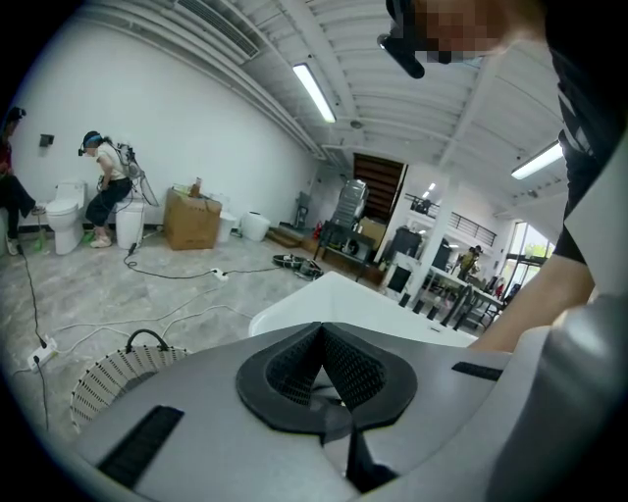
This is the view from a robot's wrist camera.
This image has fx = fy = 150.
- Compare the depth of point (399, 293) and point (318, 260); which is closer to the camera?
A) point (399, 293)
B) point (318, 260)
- A)
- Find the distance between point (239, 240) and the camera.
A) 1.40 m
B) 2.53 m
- B)
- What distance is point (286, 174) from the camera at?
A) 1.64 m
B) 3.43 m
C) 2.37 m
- B)
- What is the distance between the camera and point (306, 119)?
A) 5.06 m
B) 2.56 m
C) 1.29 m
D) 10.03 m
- B)
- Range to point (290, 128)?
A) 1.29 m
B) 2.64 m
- B)
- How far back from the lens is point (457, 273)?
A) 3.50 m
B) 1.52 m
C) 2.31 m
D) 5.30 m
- C)
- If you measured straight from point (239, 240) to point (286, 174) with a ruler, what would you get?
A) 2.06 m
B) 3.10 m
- A)
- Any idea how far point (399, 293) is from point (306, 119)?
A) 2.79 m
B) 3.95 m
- B)
